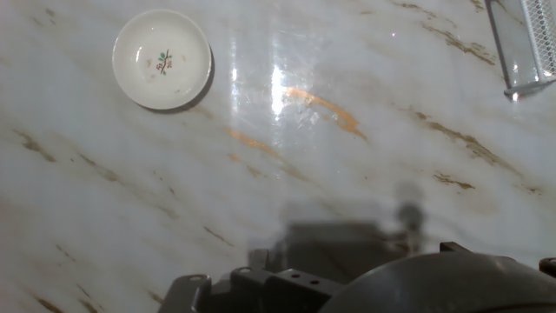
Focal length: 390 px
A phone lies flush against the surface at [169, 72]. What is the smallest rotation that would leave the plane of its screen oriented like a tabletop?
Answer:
1 deg
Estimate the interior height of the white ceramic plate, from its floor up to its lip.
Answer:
0.5 inches
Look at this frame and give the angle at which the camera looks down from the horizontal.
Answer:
88 deg
